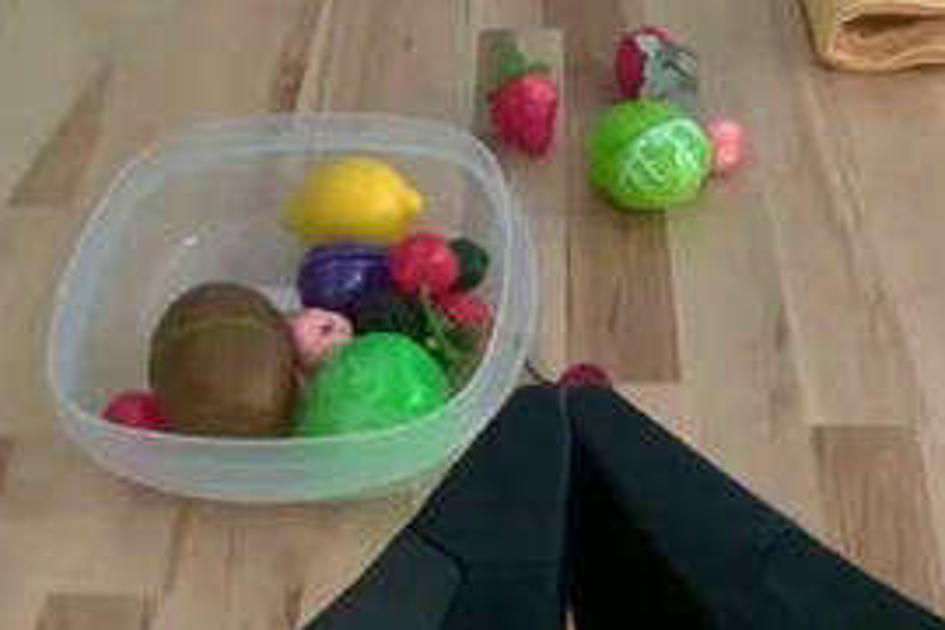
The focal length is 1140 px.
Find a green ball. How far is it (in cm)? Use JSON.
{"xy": [649, 141], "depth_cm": 46.6}
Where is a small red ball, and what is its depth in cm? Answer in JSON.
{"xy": [131, 411], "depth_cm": 40.3}
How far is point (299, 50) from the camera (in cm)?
58.6
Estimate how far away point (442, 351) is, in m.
0.400
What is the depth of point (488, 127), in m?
0.535
